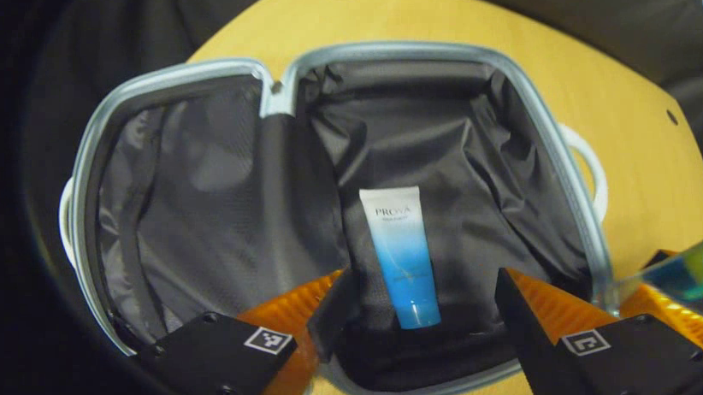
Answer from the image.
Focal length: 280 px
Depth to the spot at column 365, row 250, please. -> 221 millimeters
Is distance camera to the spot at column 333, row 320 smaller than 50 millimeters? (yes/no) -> No
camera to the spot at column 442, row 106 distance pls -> 259 millimeters
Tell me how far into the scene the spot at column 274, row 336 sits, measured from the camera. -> 81 millimeters
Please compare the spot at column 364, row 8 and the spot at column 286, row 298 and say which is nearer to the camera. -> The spot at column 286, row 298
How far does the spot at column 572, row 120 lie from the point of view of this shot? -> 278 millimeters
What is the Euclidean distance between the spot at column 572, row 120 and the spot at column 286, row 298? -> 413 millimeters
